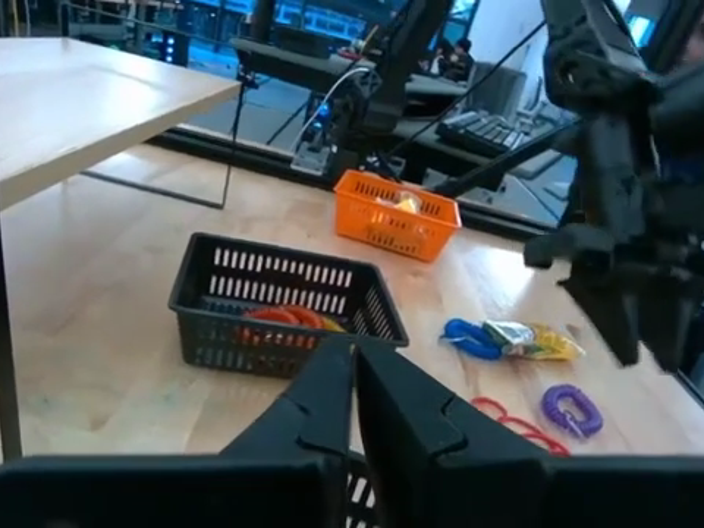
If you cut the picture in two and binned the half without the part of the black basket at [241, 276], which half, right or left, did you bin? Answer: right
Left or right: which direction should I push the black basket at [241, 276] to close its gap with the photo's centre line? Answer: right
